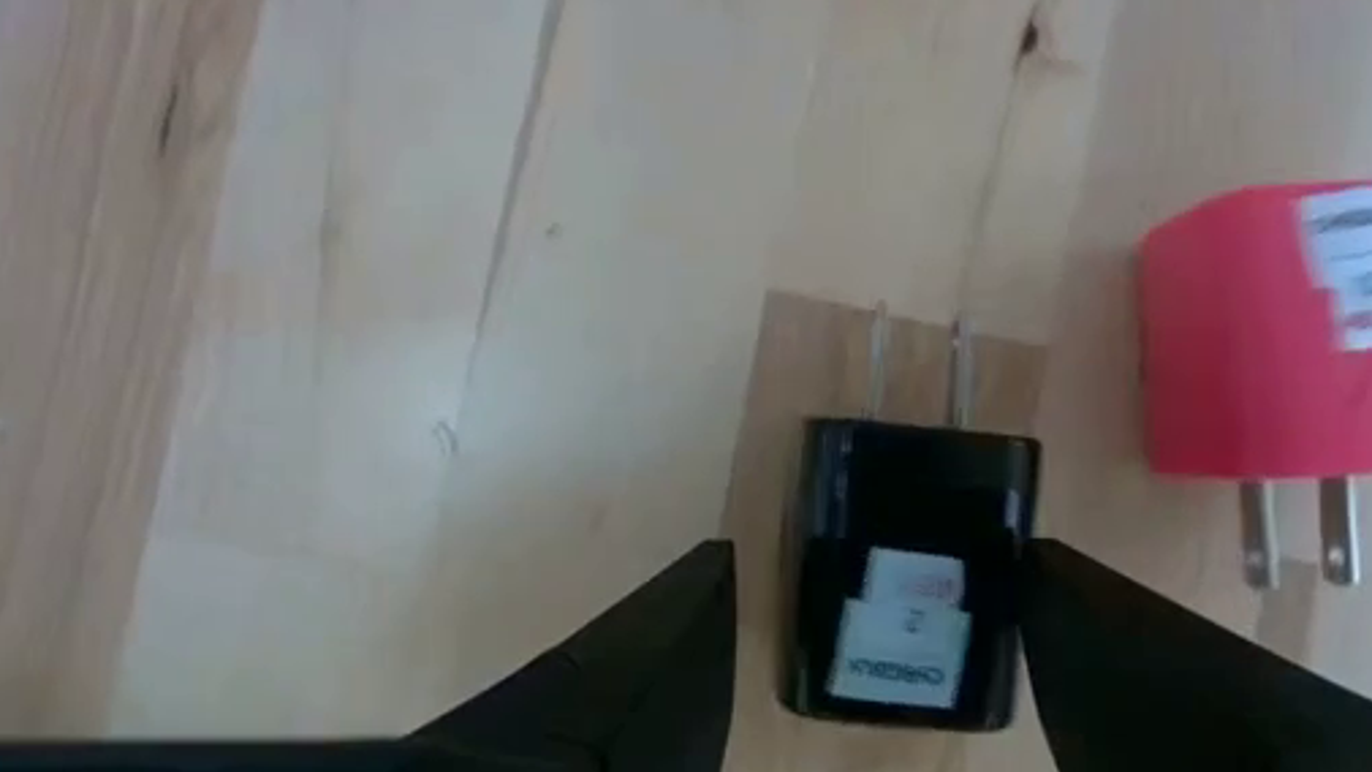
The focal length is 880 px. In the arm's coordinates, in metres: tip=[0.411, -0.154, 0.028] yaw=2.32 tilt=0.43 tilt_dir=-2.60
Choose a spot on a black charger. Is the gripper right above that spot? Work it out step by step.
Black charger: at (919, 569)
Where the gripper would land: (885, 578)
Gap right in the image: about 0.005 m
Gap up in the image: about 0.001 m
Image right, in the arm's axes = (cos(yaw), sin(yaw)) = (cos(2.32), sin(2.32)) = (-0.681, 0.732)
Image up, in the arm's axes = (-sin(yaw), cos(yaw)) = (-0.732, -0.681)
Move = gap right * image right + gap up * image up = 0.005 * (-0.681, 0.732) + 0.001 * (-0.732, -0.681) = (-0.004, 0.003) m
Goal = tip + move = (0.411, -0.154) + (-0.004, 0.003) = (0.407, -0.151) m
Length of the move = sqrt((-0.004)^2 + 0.003^2) = 0.005 m
Lined up (within 0.02 m)? 0.005 < 0.02, so yes
